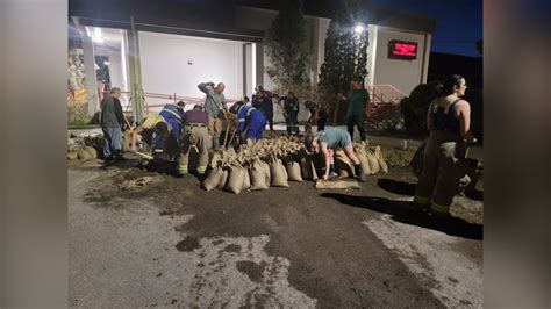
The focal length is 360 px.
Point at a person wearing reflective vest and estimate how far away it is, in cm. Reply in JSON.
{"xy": [444, 148], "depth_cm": 465.9}
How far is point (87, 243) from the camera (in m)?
4.057
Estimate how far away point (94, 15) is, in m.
4.127
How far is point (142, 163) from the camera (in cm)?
515.0
